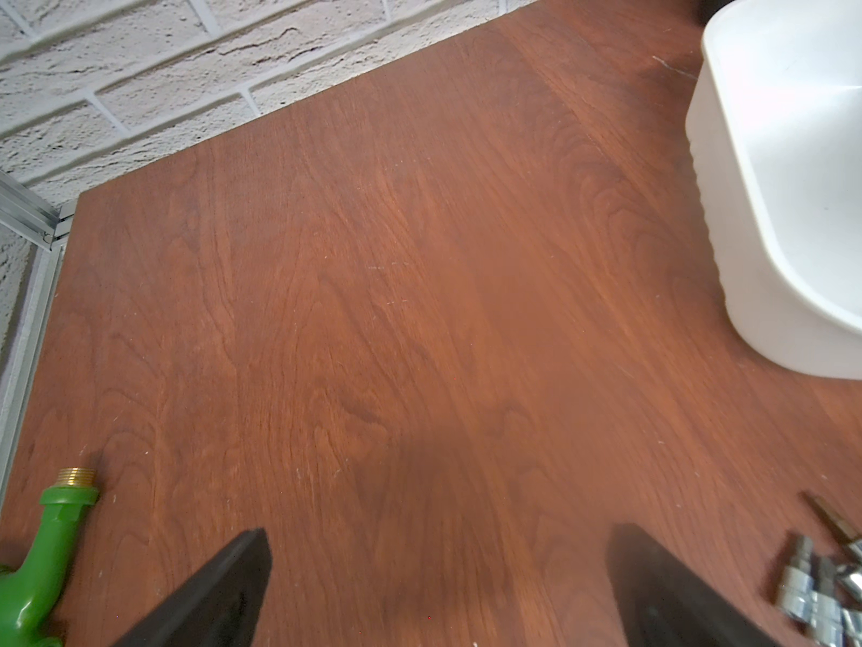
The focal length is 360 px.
how much to move the arm left or right and up or down so it lines up with the white storage box near (828,113)
[centimetres]
right: 28.6 cm, up: 10.1 cm
Tell me whether the jaws would still fall short of the white storage box near (828,113) once pushed 14 cm along their axis. Reply YES or NO.
YES
